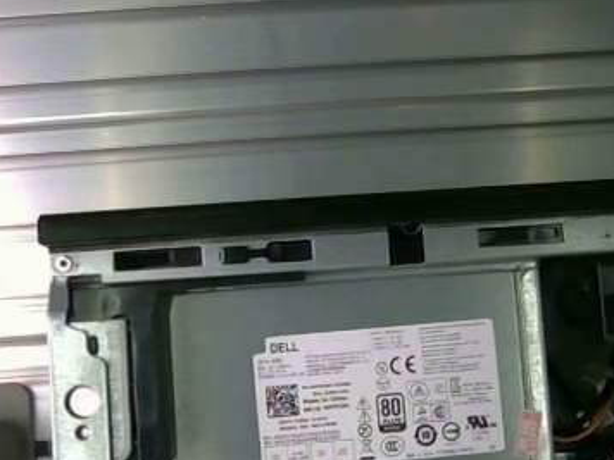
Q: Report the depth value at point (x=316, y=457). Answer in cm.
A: 20.8
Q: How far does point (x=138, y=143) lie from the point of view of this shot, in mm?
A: 386
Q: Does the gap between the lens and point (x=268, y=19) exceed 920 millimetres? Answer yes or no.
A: no
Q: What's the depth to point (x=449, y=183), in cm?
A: 39.1
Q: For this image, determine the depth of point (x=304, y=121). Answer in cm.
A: 39.3
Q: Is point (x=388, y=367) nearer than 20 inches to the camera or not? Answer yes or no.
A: yes
